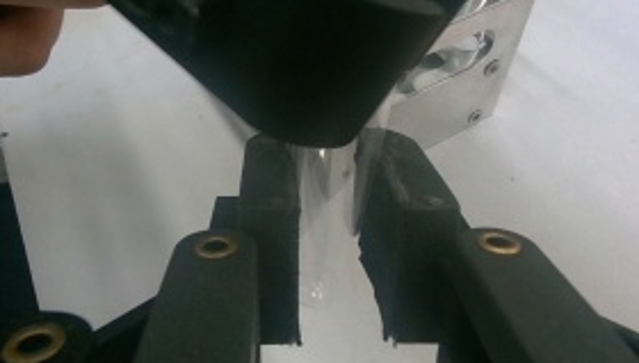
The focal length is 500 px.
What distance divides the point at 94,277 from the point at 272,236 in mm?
166

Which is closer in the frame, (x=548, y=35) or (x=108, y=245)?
(x=108, y=245)

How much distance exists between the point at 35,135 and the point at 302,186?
236 mm

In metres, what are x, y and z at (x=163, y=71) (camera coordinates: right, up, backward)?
(-0.094, 0.065, -0.291)

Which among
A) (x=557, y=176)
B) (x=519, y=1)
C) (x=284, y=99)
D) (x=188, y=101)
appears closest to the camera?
(x=284, y=99)

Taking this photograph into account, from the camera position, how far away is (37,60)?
0.428ft

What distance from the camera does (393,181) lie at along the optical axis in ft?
0.27

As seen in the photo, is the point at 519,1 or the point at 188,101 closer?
the point at 519,1

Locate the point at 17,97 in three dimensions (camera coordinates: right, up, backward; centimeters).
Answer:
(-17.9, 5.0, -28.3)

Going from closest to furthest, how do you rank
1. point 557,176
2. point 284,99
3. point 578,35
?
point 284,99 → point 557,176 → point 578,35

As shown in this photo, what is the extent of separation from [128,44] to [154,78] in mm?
40

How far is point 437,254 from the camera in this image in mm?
79

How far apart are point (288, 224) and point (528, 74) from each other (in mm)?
247

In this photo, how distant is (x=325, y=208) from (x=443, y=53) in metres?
0.14

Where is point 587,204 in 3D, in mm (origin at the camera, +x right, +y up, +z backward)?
(120, -10, -229)

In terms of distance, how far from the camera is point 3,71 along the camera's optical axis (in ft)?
0.42

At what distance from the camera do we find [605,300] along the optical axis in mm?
201

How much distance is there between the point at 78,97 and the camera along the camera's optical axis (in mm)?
281

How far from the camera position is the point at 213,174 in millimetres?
244

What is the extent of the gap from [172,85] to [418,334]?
0.785 feet

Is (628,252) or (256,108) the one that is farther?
(628,252)

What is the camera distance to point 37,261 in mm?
217

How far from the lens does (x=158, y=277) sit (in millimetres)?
211
